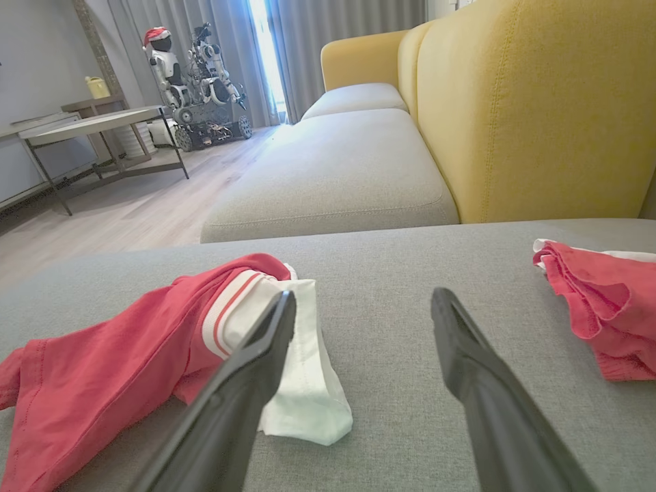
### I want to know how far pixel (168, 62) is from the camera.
343.0 centimeters

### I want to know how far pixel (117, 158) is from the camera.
283.4 centimeters

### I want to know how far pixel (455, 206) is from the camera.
70.2 centimeters

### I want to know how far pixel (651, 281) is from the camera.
25.3 centimeters

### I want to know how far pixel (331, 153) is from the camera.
97.2 centimeters

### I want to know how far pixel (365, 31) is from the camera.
336.7 centimeters

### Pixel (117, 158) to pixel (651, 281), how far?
329.5 centimeters

